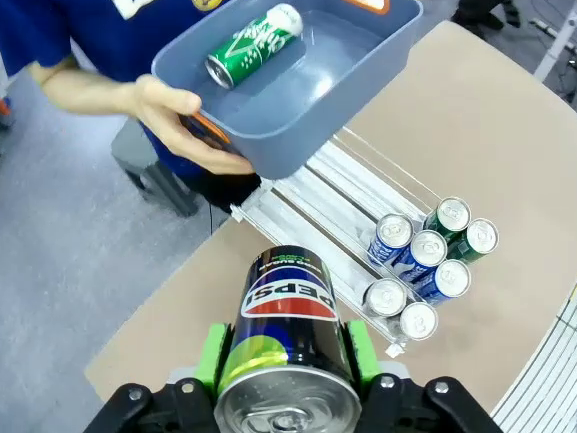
For this image, is the camera closer to the surface at 569,73 or not, when compared with the black Pepsi can seen at 286,309?
1) No
2) Yes
1
The surface at 49,109 is how far from the camera?
1) 200.1 cm
2) 116.8 cm
1
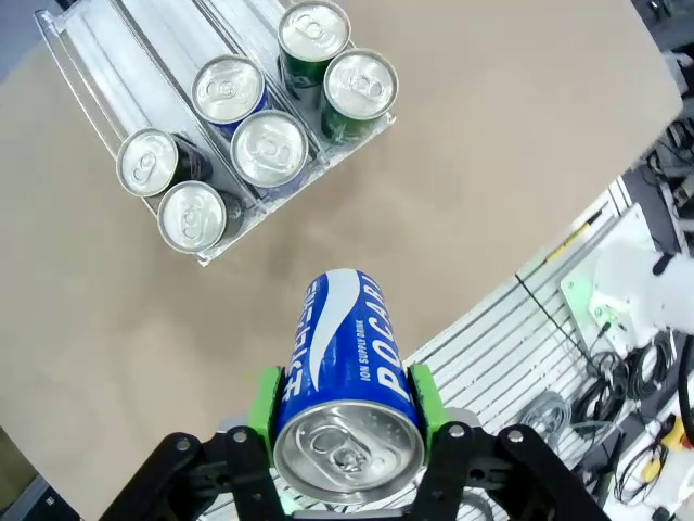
For this image, is the camera closer to the can seen at 342,359 or not, when compared with the surface at 307,217?
1) Yes
2) No
1
The dispenser seen at 131,55 is how far from the camera?
1) 34.5 cm
2) 22.6 cm
1
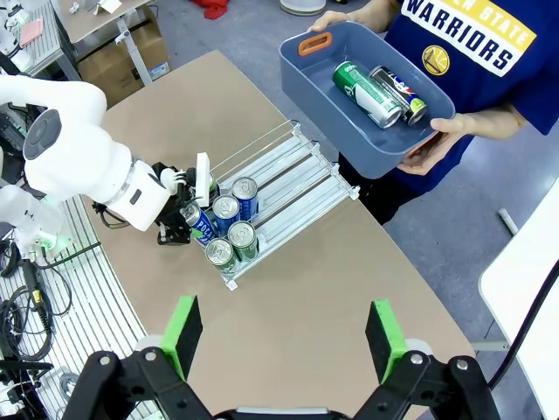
For this image, is the camera closer to the black can seen at 396,94 or not, when compared with the surface at 55,38?
1) Yes
2) No
1
The blue-grey bin seen at 368,87 is how far from the camera?
1) 51.0 cm
2) 97.0 cm
1
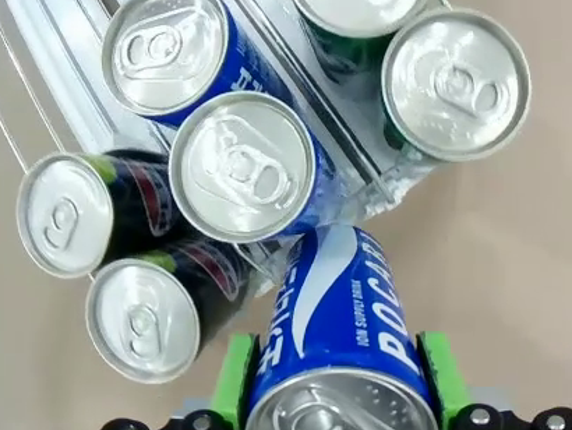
For this image, is the camera closer to the surface at 509,239 or not, when compared with the blue can seen at 335,344?
1) No
2) Yes
1
The surface at 530,130 is how far from the camera?
1) 12.7 cm
2) 8.4 cm
3) 19.1 cm
4) 28.9 cm
4
